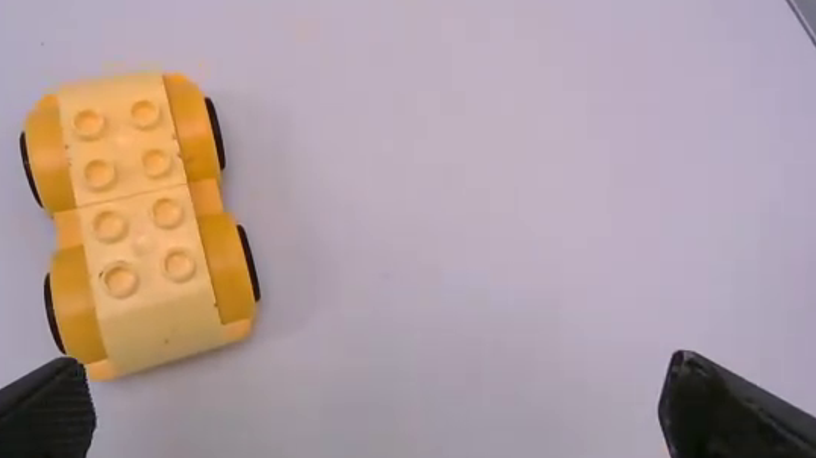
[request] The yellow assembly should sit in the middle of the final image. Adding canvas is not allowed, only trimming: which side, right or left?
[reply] right
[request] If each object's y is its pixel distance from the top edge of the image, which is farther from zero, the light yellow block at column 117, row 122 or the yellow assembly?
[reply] the yellow assembly
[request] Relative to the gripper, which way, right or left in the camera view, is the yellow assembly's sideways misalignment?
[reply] left
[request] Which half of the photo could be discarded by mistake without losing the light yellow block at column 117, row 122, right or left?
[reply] right
